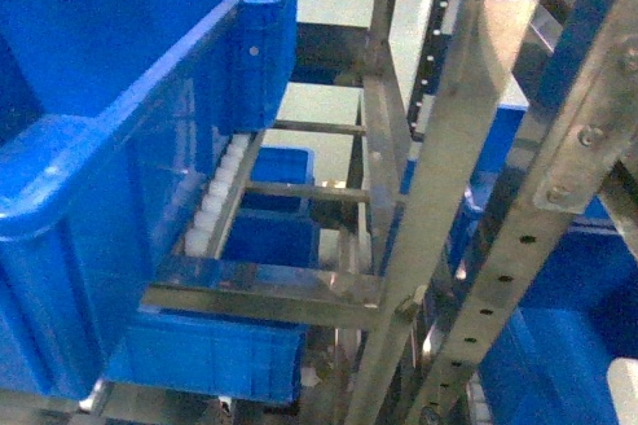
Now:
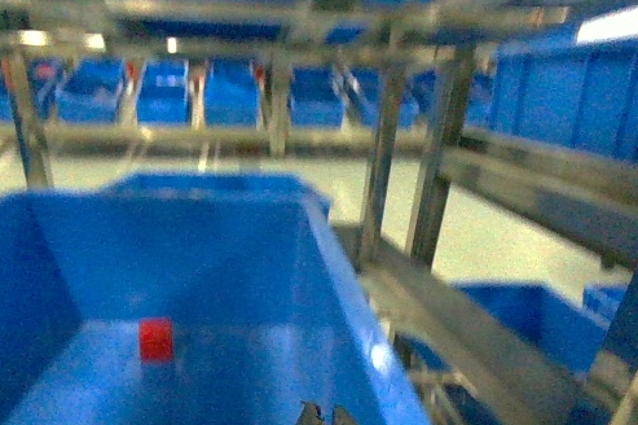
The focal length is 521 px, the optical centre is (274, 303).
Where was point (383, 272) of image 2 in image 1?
[381, 88]
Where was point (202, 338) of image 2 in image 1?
hidden
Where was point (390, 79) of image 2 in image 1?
out of view
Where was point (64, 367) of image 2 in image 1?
[9, 149]
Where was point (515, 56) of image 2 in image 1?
out of view
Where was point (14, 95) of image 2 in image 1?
out of view
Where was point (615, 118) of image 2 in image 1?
out of view
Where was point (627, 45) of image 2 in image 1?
out of view
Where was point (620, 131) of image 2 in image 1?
out of view
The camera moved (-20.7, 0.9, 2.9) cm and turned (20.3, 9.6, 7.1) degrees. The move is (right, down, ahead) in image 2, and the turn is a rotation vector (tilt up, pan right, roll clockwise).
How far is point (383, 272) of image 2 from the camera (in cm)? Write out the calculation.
Same point in image 1: (381, 88)
Lens distortion: small
Corrected for the turn = (381, 88) rotated by (-20.3, -9.6, -7.1) degrees = (273, 280)
Disparity in x = 273 - 383 = -110 px
Pixels from centre = 273 - 274 = -1 px
Depth = (focal length × move right - pixels from centre × move ahead) / disparity = (521 × (-20.7) - (-1) × 2.9) / (-110) = (-10784.7 - (-2.9)) / (-110) = -10781.8 / (-110) = 98.0 cm
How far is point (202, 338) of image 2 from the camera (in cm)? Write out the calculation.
Same point in image 1: hidden, so can't triangulate
Depth ≈ 62.4 cm
